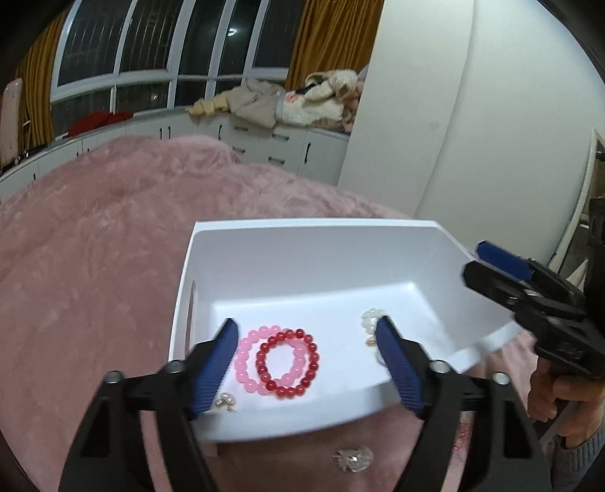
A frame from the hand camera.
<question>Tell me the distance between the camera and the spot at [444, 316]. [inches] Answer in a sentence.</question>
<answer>Its depth is about 10.0 inches.</answer>
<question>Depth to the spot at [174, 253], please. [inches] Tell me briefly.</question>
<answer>Estimated at 10.6 inches.</answer>
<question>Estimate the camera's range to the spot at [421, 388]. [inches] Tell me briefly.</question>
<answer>2.5 inches from the camera.</answer>
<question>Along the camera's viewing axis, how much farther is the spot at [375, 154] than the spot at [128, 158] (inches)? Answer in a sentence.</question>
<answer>Depth difference is 19.4 inches.</answer>
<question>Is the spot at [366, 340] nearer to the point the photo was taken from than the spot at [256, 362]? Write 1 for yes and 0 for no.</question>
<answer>0</answer>
